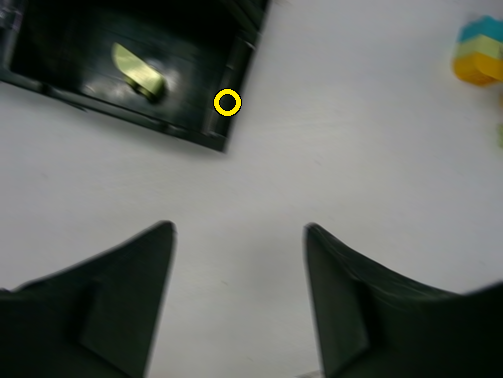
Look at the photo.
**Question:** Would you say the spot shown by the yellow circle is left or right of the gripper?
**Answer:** Left.

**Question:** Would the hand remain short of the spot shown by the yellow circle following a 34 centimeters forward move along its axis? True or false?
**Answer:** False.

